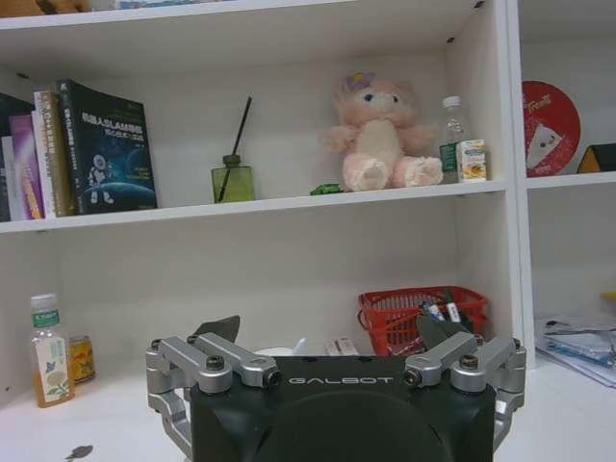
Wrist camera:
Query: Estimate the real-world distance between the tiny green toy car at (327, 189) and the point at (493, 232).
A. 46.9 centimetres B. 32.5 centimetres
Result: B
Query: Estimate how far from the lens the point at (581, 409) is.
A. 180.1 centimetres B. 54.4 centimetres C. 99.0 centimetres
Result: B
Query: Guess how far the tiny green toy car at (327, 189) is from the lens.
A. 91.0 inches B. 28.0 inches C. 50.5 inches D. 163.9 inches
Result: B
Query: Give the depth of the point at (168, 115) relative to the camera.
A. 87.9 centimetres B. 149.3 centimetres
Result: A
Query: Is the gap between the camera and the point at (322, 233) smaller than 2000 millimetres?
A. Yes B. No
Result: A
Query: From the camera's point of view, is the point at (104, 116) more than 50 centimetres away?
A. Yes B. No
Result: A
